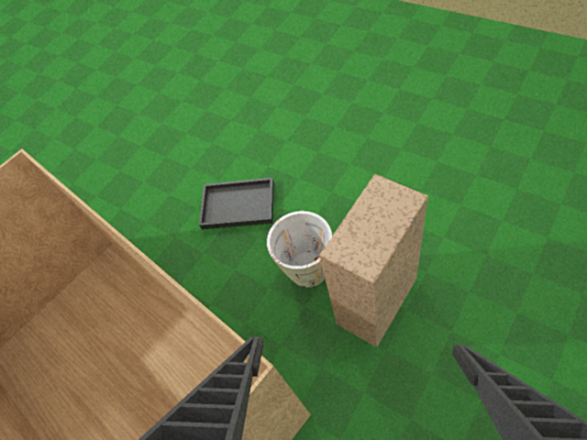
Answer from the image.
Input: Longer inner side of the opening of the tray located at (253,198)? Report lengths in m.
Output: 0.086
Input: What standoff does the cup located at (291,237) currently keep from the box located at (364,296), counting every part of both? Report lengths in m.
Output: 0.028
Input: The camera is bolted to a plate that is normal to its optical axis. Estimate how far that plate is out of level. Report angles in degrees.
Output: 33
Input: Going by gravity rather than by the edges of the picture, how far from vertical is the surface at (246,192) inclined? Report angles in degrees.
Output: 90
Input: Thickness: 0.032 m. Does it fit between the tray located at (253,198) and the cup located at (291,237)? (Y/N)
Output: Y
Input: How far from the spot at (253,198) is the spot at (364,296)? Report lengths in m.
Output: 0.264
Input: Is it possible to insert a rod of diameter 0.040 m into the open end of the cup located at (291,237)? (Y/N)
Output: Y
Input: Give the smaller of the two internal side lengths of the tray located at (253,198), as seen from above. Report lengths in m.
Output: 0.057
